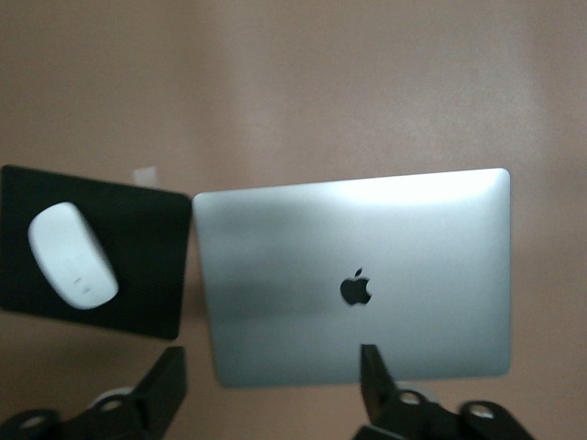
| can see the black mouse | No. |
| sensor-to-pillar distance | Pillar not visible. |
